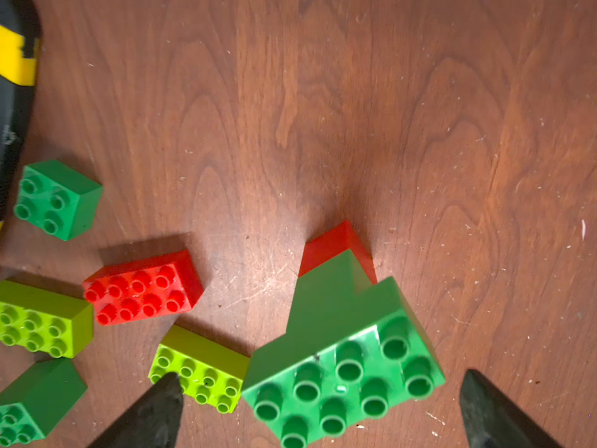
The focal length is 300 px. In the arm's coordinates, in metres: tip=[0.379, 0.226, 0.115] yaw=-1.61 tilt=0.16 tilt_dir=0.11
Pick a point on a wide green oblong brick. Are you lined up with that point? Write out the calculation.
Wide green oblong brick: at (44, 393)
Where the gripper would land: (324, 389)
Gap right in the picture ≈ -0.195 m
Gap up in the picture ≈ -0.099 m
Picture right, in the arm's axes = (cos(yaw), sin(yaw)) = (cos(-1.61), sin(-1.61)) = (-0.039, -0.999)
Picture up, in the arm's axes = (-sin(yaw), cos(yaw)) = (0.999, -0.039)
Move = gap right · picture right + gap up · picture up = -0.195 · (-0.039, -0.999) + (-0.099) · (0.999, -0.039) = (-0.091, 0.199) m
New position = tip + move = (0.379, 0.226) + (-0.091, 0.199) = (0.288, 0.425) m
Distance to move = √((-0.091)² + 0.199²) = 0.219 m
Lined up (within 0.02 m)? 0.219 ≥ 0.02, so no
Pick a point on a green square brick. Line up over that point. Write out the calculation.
Green square brick: at (59, 195)
Where the gripper would land: (324, 389)
Gap right in the picture ≈ -0.147 m
Gap up in the picture ≈ 0.035 m
Picture right, in the arm's axes = (cos(yaw), sin(yaw)) = (cos(-1.61), sin(-1.61)) = (-0.039, -0.999)
Picture up, in the arm's axes = (-sin(yaw), cos(yaw)) = (0.999, -0.039)
Move = gap right · picture right + gap up · picture up = -0.147 · (-0.039, -0.999) + 0.035 · (0.999, -0.039) = (0.041, 0.145) m
New position = tip + move = (0.379, 0.226) + (0.041, 0.145) = (0.420, 0.371) m
Distance to move = √(0.041² + 0.145²) = 0.151 m
Already lined up (within 0.02 m)? 0.151 ≥ 0.02, so no
